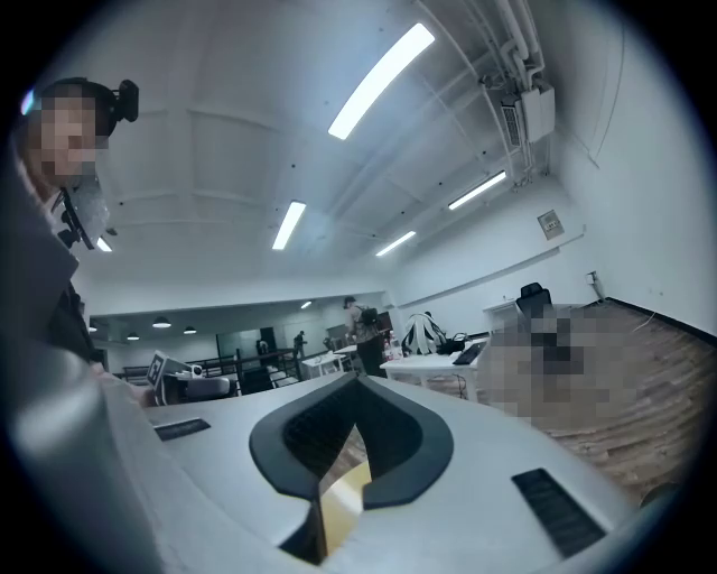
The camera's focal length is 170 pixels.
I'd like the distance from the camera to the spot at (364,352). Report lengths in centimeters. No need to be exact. 276
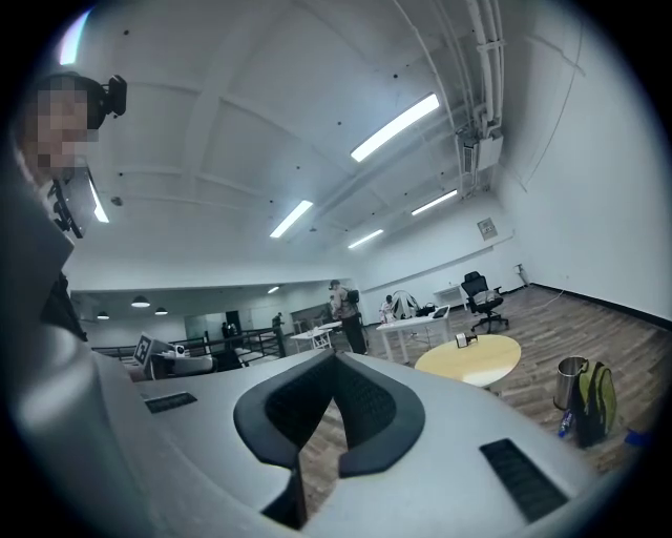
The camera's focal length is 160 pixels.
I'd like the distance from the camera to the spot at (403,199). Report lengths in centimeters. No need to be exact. 402
